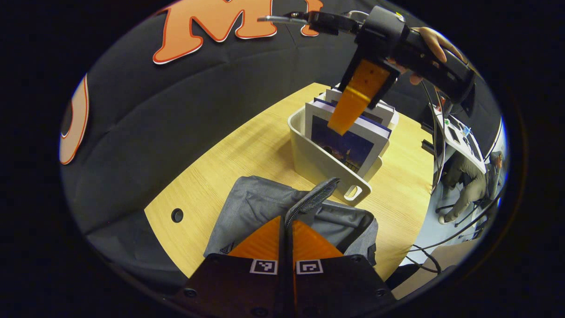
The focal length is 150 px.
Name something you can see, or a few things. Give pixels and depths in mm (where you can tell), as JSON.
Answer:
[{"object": "grey schoolbag", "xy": [259, 206], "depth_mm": 364}, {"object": "person", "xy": [469, 190]}]

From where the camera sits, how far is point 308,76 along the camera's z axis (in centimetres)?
72.6

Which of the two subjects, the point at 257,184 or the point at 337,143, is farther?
the point at 257,184

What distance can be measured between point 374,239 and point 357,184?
192 mm

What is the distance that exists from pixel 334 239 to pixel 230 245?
259mm

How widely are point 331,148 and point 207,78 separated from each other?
39.2cm

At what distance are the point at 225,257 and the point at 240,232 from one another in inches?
11.75

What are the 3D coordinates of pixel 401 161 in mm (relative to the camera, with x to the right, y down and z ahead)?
(450, 8, 437)

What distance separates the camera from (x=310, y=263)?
6.4 centimetres

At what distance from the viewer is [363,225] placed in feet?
1.003

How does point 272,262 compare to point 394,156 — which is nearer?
point 272,262

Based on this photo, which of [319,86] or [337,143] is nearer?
[337,143]

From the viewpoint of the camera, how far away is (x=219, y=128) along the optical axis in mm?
509

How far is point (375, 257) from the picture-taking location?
0.843 feet

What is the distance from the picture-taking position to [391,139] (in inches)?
19.84

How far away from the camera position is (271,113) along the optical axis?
25.68 inches

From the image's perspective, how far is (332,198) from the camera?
0.387 meters

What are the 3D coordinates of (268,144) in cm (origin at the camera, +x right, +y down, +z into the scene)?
(-5.3, -6.0, 53.8)
